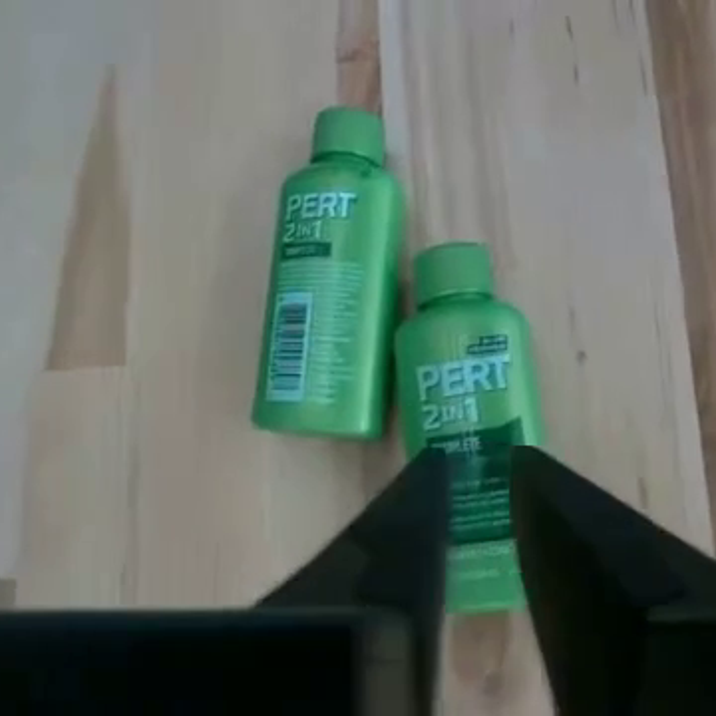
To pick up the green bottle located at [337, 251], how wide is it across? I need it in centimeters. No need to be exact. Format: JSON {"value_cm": 4}
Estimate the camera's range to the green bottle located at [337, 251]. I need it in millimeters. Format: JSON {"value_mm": 181}
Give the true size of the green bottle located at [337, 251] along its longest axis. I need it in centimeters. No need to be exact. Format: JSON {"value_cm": 10}
